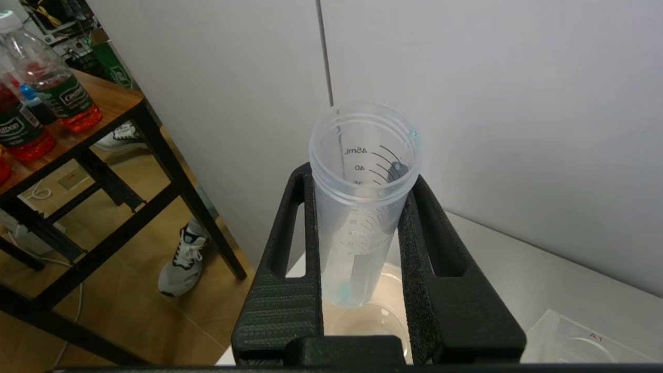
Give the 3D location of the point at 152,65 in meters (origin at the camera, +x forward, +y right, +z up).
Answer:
(0.512, -0.277, 0.186)

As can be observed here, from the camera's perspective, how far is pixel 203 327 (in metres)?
1.080

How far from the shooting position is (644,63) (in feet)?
0.608

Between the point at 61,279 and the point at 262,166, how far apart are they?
474 millimetres

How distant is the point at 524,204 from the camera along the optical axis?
301 mm

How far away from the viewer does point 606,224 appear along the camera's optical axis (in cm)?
26.8

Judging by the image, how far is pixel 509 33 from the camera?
21.1 cm

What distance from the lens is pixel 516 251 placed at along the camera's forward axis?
1.077 feet

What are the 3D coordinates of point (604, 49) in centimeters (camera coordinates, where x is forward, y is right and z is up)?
(19.1, 15.5, 7.8)

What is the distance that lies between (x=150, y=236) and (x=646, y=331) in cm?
149.2

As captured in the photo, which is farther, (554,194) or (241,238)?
(241,238)

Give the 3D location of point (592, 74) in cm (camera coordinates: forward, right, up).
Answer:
(20.3, 15.8, 6.8)

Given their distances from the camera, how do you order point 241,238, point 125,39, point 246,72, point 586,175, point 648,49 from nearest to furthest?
point 648,49 → point 586,175 → point 246,72 → point 125,39 → point 241,238

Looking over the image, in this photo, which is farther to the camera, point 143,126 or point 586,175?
point 143,126

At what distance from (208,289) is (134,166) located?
0.856 meters

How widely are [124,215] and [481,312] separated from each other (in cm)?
170.7

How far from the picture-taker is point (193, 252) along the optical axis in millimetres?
1151

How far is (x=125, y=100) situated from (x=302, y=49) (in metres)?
0.474

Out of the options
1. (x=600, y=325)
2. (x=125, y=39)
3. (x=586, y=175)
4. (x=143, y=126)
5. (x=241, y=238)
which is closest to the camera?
(x=586, y=175)

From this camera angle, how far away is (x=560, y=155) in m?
0.251

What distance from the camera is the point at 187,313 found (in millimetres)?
1119

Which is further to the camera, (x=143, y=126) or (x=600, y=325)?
(x=143, y=126)

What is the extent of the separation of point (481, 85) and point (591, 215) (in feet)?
0.465
